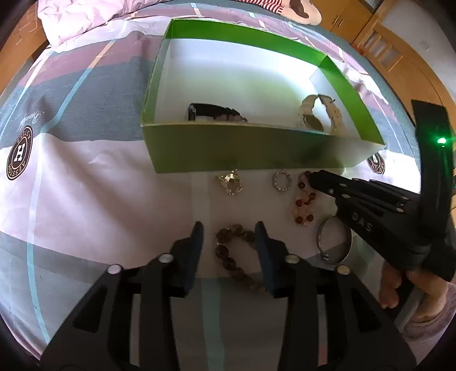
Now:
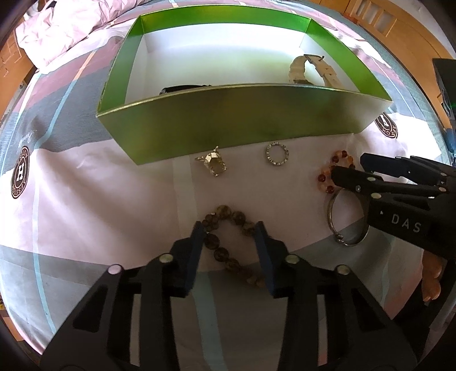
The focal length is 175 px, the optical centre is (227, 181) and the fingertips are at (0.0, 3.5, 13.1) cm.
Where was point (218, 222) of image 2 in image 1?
[231, 237]
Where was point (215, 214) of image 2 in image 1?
[230, 230]
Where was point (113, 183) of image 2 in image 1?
[130, 187]
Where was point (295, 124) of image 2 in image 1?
[302, 159]
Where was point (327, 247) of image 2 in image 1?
[315, 262]
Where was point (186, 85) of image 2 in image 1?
[211, 105]
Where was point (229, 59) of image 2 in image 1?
[246, 82]
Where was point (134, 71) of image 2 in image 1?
[161, 78]
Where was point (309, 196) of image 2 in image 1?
[304, 220]
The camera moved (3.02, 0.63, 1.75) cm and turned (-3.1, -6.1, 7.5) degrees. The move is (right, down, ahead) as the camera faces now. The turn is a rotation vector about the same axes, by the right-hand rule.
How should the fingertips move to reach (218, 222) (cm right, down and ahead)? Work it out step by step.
Same point in image 1: (231, 237)
Lens distortion: small
With the camera's turn undone = (231, 237) rotated by (3.1, 6.1, -7.5) degrees = (256, 225)
Parallax in x = 256 − 218 = 38 px
Pixels from centre = 256 − 227 = 29 px
Depth = (focal length × move right − pixels from centre × move ahead) / parallax = (175 × 3.02 − 29 × 1.75) / 38 = (528.5 − 50.75) / 38 = 477.75 / 38 = 12.6 cm
Right of the camera = (x − centre x) × depth / focal length = (218 − 227) × 12.6 / 175 = -0.6 cm
Down from the camera = (y − centre y) × depth / focal length = (222 − 181) × 12.6 / 175 = 3.0 cm
From the fingertips = (right, down, depth) − fingertips = (-0.6, 3.0, 12.6) − (0.0, 3.5, 13.1) = (-0.6, -0.5, -0.5) cm
If I closed now, would that point be between the fingertips? yes
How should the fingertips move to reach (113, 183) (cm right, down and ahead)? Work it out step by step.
Same point in image 1: (130, 187)
Lens distortion: too large to triangulate
Depth ≈ 13.4 cm
Right of the camera ≈ -10.3 cm
Down from the camera ≈ 0.2 cm
From the fingertips = (right, down, depth) − fingertips = (-10.3, 0.2, 13.4) − (0.0, 3.5, 13.1) = (-10.3, -3.3, 0.3) cm
If I closed now, would that point be between the fingertips? no
